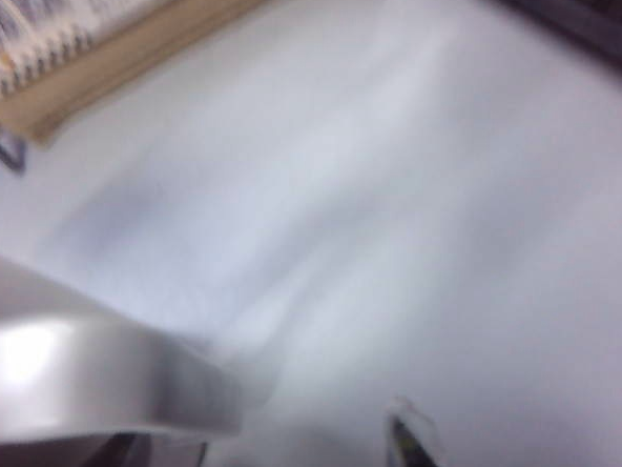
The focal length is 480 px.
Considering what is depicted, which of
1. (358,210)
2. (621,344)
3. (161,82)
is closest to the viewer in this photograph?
(621,344)

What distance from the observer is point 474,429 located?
13.4 cm

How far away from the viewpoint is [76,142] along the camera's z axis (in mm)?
219

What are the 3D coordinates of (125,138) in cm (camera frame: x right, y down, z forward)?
(-8.1, -4.2, 21.1)

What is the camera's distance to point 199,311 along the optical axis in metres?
0.17

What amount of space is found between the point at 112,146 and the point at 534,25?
0.573 ft

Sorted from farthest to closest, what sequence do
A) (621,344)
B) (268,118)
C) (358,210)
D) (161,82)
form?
(161,82) > (268,118) > (358,210) > (621,344)

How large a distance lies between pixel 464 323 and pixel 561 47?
101mm

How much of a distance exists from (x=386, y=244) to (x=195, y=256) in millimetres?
71

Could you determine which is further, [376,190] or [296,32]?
[296,32]

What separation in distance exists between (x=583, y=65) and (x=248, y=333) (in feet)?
0.47

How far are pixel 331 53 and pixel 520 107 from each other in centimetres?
7.7

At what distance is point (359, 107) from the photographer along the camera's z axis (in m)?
0.18

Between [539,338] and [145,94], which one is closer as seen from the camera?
[539,338]

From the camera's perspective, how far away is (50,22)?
0.605 ft

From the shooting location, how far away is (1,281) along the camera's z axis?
201 millimetres

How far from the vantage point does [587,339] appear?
134 millimetres

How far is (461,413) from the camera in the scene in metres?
0.14

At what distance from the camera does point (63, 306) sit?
0.19m

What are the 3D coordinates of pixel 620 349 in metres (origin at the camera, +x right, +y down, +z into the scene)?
(0.085, 0.032, 0.131)

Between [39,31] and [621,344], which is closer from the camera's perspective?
[621,344]

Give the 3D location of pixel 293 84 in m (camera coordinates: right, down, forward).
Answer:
(-0.007, -0.060, 0.194)

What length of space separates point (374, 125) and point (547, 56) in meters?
0.06
